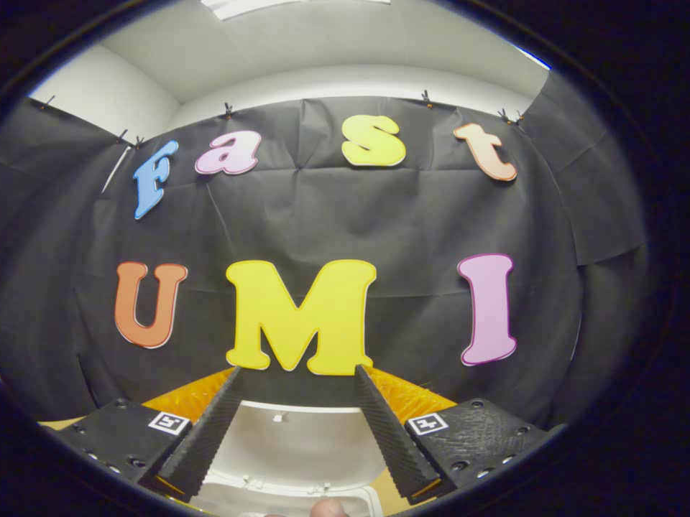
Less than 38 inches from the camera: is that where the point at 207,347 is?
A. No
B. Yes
B
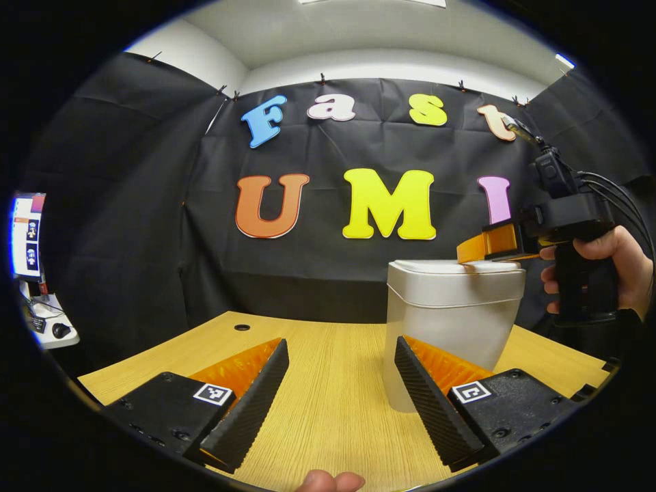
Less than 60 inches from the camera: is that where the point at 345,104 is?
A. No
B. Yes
B
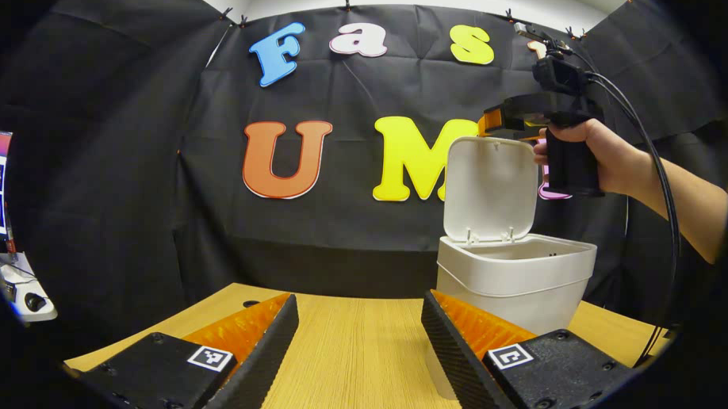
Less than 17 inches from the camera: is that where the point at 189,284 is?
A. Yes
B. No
B
